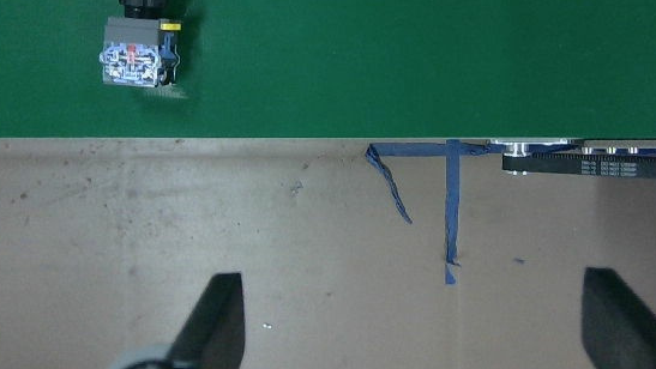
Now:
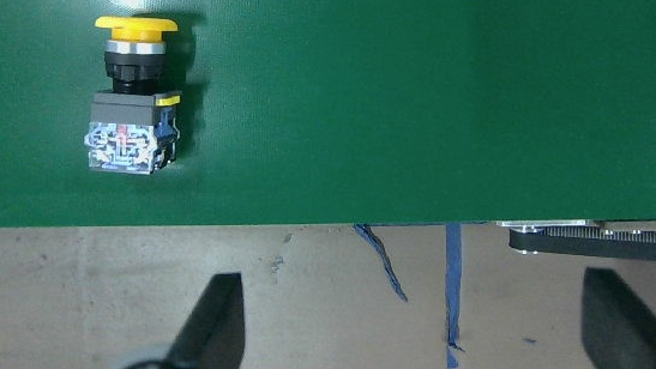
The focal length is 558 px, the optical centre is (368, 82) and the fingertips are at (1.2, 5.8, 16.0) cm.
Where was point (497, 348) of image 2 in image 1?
[490, 266]
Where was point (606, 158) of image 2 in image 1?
[588, 85]
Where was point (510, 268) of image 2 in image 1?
[502, 195]
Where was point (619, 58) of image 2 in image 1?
out of view
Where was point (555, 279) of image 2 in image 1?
[542, 205]
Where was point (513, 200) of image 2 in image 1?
[507, 120]
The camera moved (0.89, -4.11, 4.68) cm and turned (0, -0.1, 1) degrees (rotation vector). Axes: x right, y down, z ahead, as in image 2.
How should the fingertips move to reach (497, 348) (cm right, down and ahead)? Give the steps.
Same point in image 1: (490, 266)
Lens distortion: small
With the camera's turn undone = (490, 266) rotated by (0, 0.1, -1) degrees = (494, 264)
Shift in y = 264 − 348 = -84 px
Pixels from centre = 264 − 82 = 182 px
Depth = (focal length × move down − pixels from centre × move ahead) ÷ shift = (558 × (-4.11) − 182 × 4.68) ÷ (-84) = (-2293.38 − 851.76) ÷ (-84) = -3145.14 ÷ (-84) = 37.4 cm
Right of the camera = (x − centre x) × depth ÷ focal length = (497 − 368) × 37.4 ÷ 558 = 8.6 cm
Down from the camera = (y − centre y) × depth ÷ focal length = (348 − 82) × 37.4 ÷ 558 = 17.8 cm
From the fingertips = (right, down, depth) − fingertips = (8.6, 17.8, 37.4) − (1.2, 5.8, 16.0) = (7.4, 12.0, 21.4) cm
Between the fingers? no
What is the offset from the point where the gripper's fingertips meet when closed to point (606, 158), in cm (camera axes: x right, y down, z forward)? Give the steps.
Same point in image 1: (588, 85)
Lens distortion: small
With the camera's turn undone = (588, 85) rotated by (0, 0.1, -1) degrees = (589, 81)
Shift in y = 81 − 158 = -77 px
Pixels from centre = 81 − 82 = -1 px
Depth = (focal length × move down − pixels from centre × move ahead) ÷ shift = (558 × (-4.11) − (-1) × 4.68) ÷ (-77) = (-2293.38 − (-4.68)) ÷ (-77) = -2288.7 ÷ (-77) = 29.7 cm
Right of the camera = (x − centre x) × depth ÷ focal length = (606 − 368) × 29.7 ÷ 558 = 12.7 cm
Down from the camera = (y − centre y) × depth ÷ focal length = (158 − 82) × 29.7 ÷ 558 = 4.0 cm
From the fingertips = (right, down, depth) − fingertips = (12.7, 4.0, 29.7) − (1.2, 5.8, 16.0) = (11.5, -1.8, 13.7) cm
Between the fingers? no
